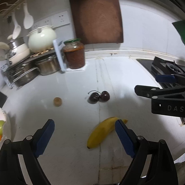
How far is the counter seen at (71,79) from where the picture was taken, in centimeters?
Around 34.8 cm.

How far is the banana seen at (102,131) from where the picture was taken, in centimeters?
Around 15.2 cm.

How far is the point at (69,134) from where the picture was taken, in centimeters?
Around 17.5 cm.

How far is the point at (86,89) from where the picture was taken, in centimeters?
Around 28.8 cm.

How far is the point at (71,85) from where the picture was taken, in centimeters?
Around 31.7 cm.

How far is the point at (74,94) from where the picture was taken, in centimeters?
Around 27.8 cm.

